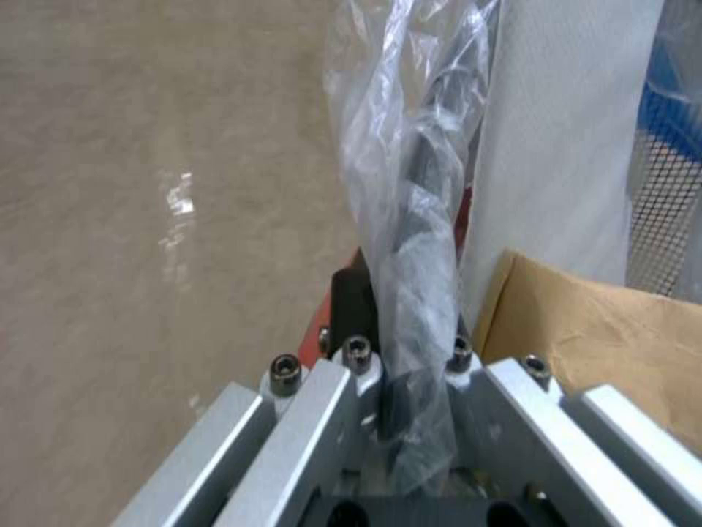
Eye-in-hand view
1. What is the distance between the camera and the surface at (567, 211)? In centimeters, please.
about 11.9cm
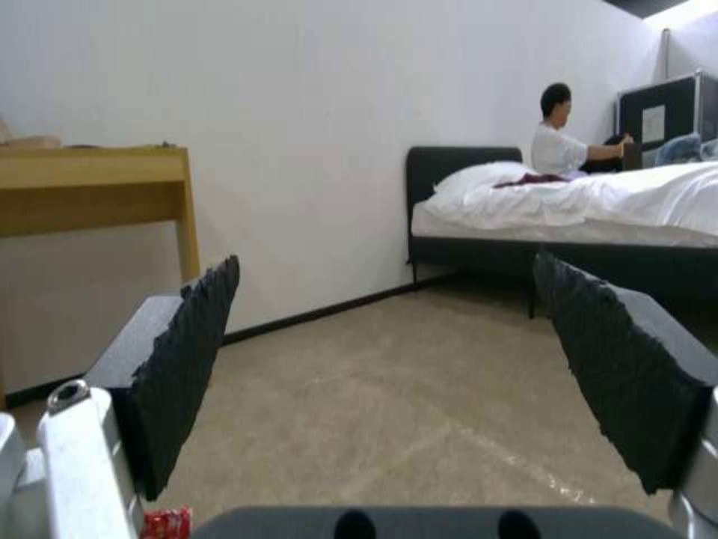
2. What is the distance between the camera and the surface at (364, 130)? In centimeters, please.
about 258.4cm
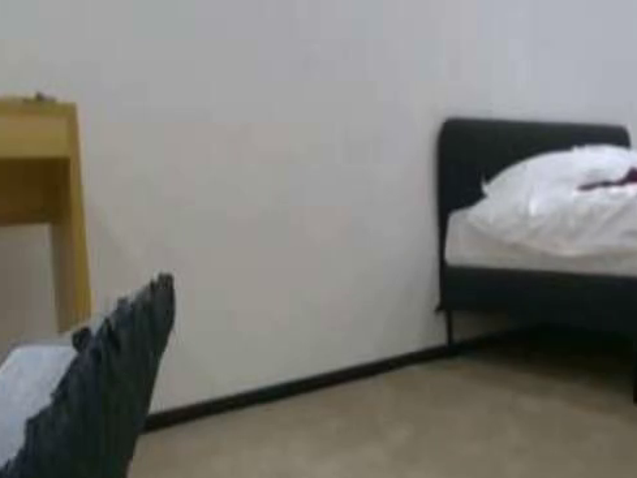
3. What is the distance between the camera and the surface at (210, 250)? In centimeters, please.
about 238.9cm
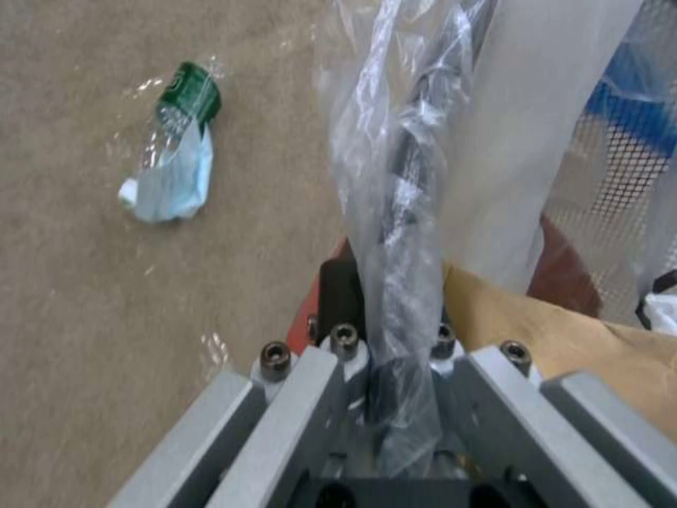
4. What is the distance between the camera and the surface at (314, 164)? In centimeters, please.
about 49.8cm
